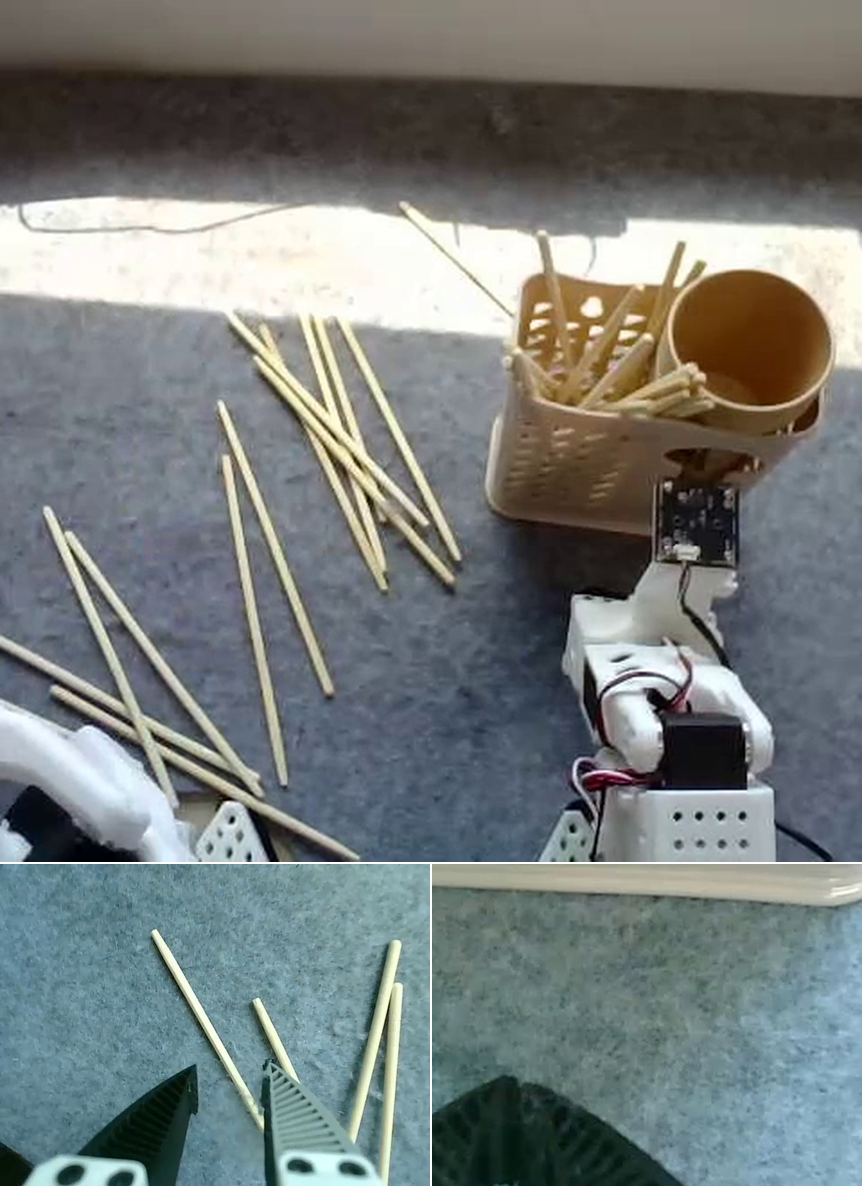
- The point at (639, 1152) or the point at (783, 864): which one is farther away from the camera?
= point at (783, 864)
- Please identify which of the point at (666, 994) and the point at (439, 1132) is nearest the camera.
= point at (439, 1132)
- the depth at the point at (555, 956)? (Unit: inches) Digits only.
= 6
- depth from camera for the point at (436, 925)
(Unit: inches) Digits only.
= 6
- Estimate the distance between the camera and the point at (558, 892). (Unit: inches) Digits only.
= 6
